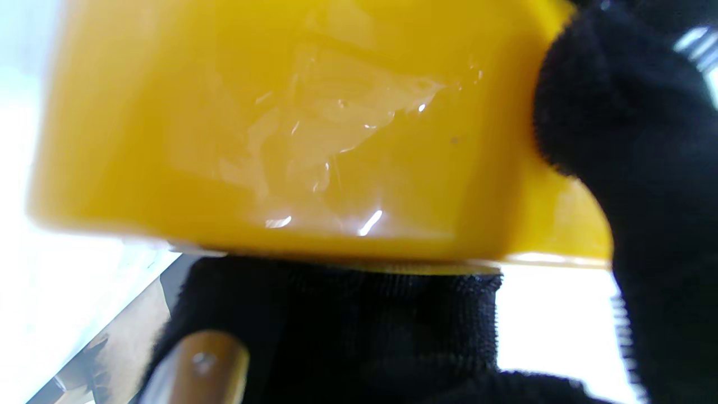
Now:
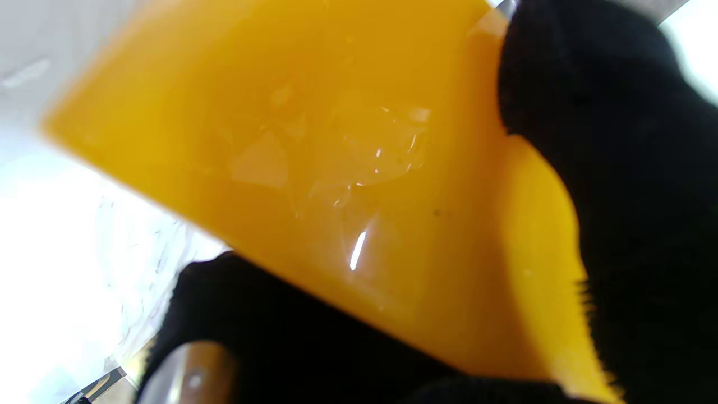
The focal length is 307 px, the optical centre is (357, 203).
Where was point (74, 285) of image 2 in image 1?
out of view
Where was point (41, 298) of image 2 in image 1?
out of view
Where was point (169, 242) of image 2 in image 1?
[6, 305]
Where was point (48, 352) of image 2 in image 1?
out of view
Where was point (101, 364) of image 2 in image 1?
out of view
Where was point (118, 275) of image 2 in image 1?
out of view
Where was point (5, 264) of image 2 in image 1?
out of view
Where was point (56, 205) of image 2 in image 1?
out of view
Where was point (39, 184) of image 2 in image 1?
out of view
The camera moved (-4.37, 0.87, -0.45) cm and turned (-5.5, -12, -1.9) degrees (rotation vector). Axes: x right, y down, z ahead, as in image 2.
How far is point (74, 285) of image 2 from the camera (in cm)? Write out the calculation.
Match in image 1: out of view, so can't triangulate
Depth by eye: about 25.5 cm
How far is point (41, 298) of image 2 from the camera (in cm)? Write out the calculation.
Match in image 1: out of view, so can't triangulate
Depth by eye: about 23.6 cm
